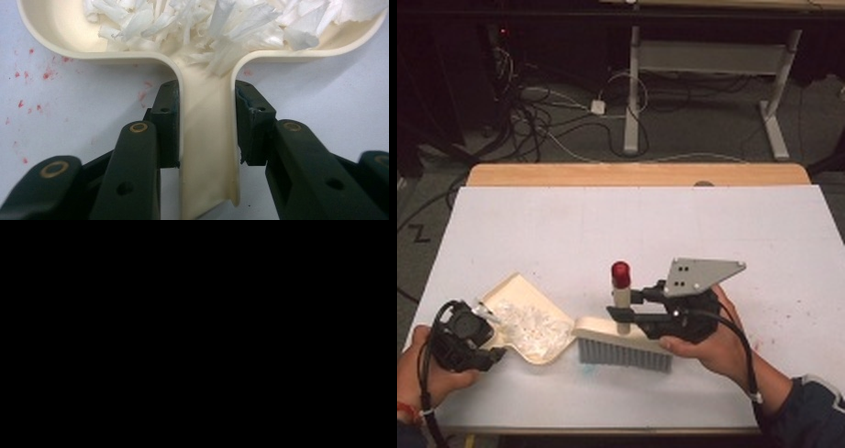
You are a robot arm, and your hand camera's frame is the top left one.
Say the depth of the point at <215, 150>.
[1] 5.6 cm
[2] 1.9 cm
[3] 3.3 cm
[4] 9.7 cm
[4]
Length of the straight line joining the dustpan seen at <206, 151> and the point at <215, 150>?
0.4 cm
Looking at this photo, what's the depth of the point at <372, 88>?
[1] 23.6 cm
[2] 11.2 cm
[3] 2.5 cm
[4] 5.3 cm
[2]
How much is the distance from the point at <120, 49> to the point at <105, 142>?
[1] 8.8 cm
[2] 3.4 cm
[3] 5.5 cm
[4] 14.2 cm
[3]
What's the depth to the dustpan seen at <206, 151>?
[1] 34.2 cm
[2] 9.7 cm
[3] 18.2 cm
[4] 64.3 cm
[2]
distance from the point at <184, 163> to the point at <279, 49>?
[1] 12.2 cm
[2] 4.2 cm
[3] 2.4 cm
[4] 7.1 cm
[4]
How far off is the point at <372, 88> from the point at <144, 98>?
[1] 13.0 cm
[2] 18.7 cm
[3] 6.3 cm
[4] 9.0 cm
[1]
